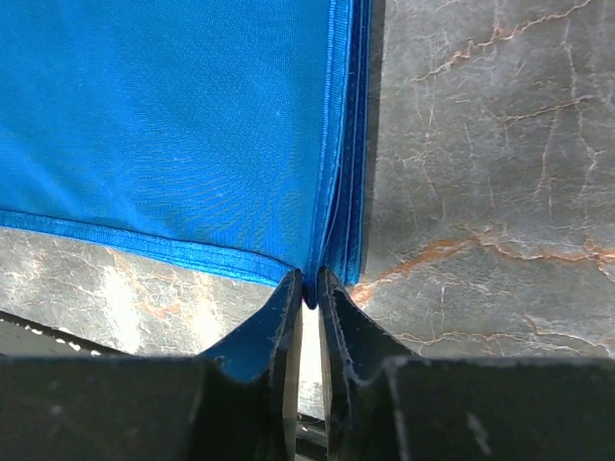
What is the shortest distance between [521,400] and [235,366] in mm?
49

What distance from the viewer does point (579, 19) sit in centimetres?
10.6

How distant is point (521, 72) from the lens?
0.381 feet

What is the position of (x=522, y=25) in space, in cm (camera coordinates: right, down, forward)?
(5.6, -5.3, 11.2)

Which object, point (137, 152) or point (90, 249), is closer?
point (137, 152)

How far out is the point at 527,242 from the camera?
0.448 feet

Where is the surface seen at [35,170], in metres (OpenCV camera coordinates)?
(-0.129, -0.028, 0.207)

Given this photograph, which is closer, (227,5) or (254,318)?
(254,318)

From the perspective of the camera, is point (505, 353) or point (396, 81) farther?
point (505, 353)

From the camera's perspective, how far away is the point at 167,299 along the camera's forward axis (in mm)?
219

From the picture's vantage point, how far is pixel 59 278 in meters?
0.248

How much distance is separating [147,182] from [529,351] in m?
0.162

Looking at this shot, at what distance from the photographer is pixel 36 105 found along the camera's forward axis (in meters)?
0.190

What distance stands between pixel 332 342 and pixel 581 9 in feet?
0.330

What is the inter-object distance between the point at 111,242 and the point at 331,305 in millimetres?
141

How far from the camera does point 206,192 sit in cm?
17.4

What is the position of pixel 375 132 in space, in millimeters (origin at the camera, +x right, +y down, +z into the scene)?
(22, -31, 139)

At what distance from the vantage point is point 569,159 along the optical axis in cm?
12.1

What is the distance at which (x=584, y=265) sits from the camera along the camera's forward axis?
0.436 ft

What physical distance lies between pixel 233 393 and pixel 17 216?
23.6 centimetres

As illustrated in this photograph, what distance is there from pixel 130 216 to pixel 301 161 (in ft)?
0.301

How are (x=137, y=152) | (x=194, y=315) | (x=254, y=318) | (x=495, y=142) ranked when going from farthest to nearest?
(x=194, y=315) > (x=137, y=152) > (x=495, y=142) > (x=254, y=318)

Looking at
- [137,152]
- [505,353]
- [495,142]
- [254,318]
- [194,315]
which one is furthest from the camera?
[194,315]
